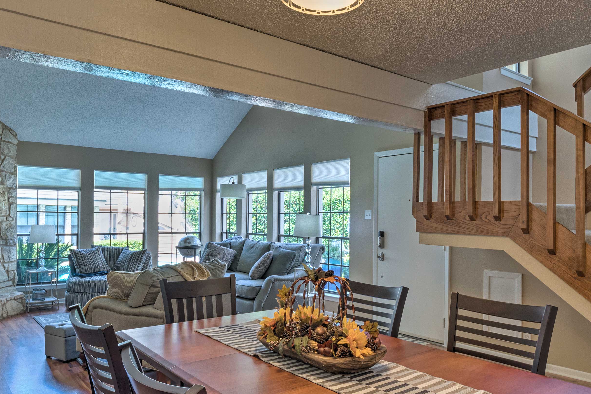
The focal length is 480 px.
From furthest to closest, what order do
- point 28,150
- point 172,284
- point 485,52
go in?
1. point 28,150
2. point 485,52
3. point 172,284

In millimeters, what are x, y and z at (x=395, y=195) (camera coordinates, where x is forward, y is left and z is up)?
(5453, -1135, 12)

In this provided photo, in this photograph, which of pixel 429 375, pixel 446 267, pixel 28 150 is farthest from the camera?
pixel 28 150

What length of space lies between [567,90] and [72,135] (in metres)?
6.67

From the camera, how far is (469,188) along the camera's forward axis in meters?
3.36

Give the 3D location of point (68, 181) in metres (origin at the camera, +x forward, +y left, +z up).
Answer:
(7.75, 3.60, 0.23)

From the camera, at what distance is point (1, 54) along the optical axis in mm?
2265

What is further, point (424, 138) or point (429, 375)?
point (424, 138)

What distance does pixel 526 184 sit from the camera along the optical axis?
3.06 m

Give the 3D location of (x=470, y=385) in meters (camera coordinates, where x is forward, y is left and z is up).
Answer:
(1.56, -0.58, -0.63)

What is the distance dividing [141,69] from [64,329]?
110 inches

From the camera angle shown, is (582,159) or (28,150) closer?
(582,159)

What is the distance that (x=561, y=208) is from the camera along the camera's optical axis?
3.61m

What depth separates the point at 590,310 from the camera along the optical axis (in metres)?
2.74

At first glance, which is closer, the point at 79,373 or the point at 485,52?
the point at 485,52

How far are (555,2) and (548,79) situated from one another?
289 centimetres

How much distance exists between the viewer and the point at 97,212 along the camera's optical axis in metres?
8.04

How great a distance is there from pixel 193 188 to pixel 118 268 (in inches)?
94.6

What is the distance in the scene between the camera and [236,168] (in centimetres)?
860

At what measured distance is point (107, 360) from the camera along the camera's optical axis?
1500 millimetres

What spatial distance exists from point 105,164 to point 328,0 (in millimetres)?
7108

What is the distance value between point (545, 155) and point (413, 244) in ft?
5.41

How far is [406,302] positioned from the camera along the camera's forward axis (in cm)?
521
